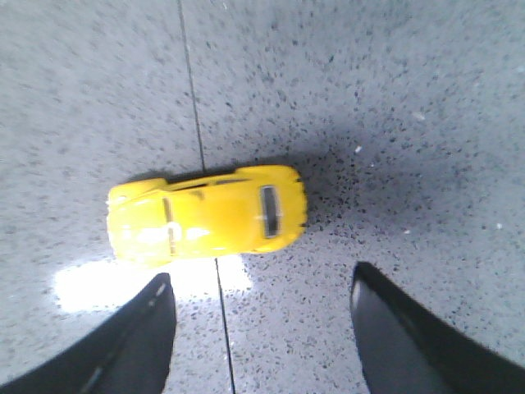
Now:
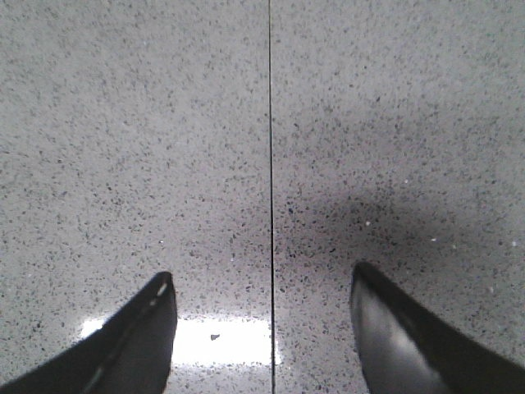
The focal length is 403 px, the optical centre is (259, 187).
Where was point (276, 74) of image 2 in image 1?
[193, 36]
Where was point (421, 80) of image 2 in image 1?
[384, 28]
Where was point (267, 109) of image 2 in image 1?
[189, 87]
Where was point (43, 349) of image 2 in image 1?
out of view
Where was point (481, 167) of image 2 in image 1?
[460, 138]
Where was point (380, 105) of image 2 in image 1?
[334, 68]
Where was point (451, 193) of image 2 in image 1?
[426, 175]
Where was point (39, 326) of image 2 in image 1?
out of view
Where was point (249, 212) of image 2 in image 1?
hidden
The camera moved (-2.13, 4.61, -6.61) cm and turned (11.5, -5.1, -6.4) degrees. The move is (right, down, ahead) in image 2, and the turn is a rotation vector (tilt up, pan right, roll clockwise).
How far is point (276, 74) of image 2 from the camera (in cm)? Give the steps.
Match in image 1: (193, 36)
Lens distortion: small
With the camera's turn undone = (193, 36) rotated by (-11.5, 5.1, 6.4) degrees = (244, 120)
Disparity in y = 120 - 74 = 46 px
Pixels from centre = 120 - 187 = -67 px
Depth = (focal length * move down - pixels from centre * move ahead) / disparity = (403 * 4.61 - (-67) * (-6.61)) / 46 = (1857.83 - 442.87) / 46 = 1414.96 / 46 = 30.8 cm
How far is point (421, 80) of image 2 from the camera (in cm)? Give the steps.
Match in image 1: (384, 28)
Lens distortion: small
With the camera's turn undone = (384, 28) rotated by (-11.5, 5.1, 6.4) degrees = (429, 128)
Disparity in y = 128 - 80 = 48 px
Pixels from centre = 128 - 187 = -59 px
Depth = (focal length * move down - pixels from centre * move ahead) / disparity = (403 * 4.61 - (-59) * (-6.61)) / 48 = (1857.83 - 389.99) / 48 = 1467.84 / 48 = 30.6 cm
